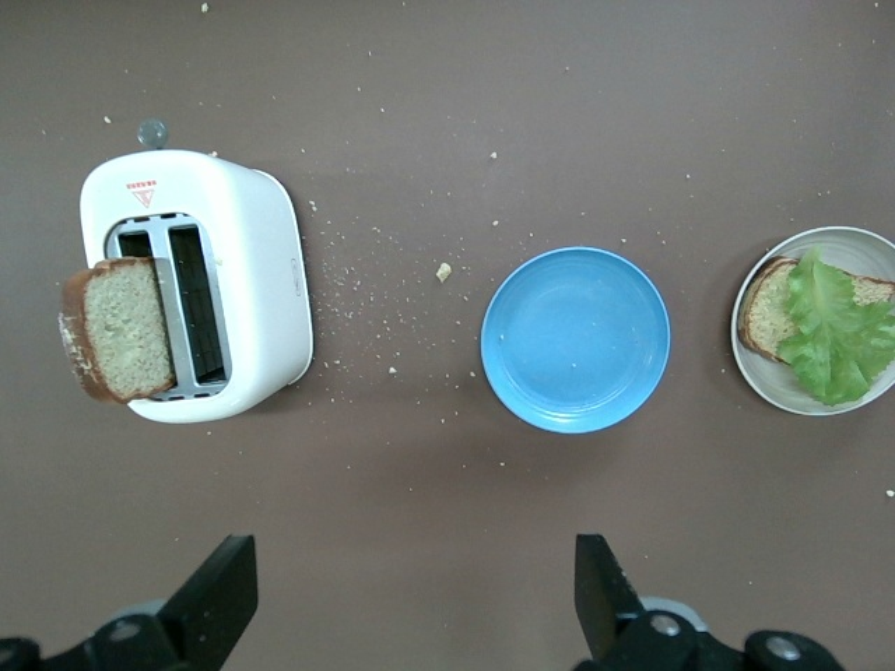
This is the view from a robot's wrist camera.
**Question:** To group a napkin with the toaster, which side of the photo, right or left, should it be placed on?
a) right
b) left
**Answer:** b

**Question:** Where would you grab the toaster, its right or left side, to pull it in toward the middle of the image?
a) left
b) right
**Answer:** b

